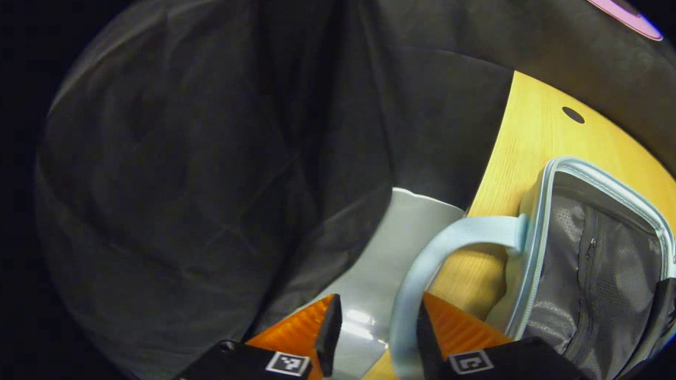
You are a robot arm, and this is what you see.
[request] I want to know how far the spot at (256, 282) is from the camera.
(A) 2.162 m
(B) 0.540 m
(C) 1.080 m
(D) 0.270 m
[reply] (B) 0.540 m
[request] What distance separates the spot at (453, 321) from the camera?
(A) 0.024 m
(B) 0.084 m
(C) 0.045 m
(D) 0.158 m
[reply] (B) 0.084 m
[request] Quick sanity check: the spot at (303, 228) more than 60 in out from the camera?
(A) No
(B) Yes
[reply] (A) No
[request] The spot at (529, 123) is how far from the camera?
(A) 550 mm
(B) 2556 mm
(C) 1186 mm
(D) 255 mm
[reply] (D) 255 mm
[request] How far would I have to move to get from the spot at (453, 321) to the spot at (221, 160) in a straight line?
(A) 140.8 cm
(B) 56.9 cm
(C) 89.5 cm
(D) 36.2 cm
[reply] (D) 36.2 cm
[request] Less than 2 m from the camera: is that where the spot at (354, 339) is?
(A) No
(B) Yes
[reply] (B) Yes
